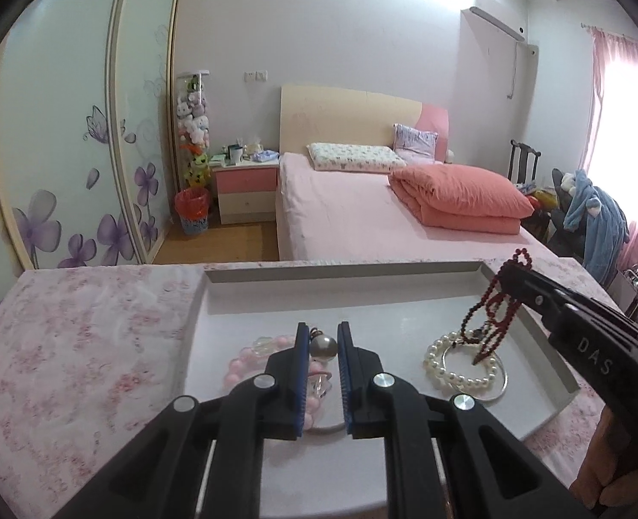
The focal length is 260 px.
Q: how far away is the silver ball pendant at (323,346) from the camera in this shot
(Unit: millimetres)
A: approximately 118 millimetres
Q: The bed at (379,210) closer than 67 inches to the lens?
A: yes
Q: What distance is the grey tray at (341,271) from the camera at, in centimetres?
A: approximately 26.5 centimetres
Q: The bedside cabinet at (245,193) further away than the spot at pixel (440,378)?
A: yes
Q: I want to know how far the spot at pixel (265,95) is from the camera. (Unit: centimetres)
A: approximately 174.0 centimetres
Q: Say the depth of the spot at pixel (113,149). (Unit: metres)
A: approximately 0.971 metres
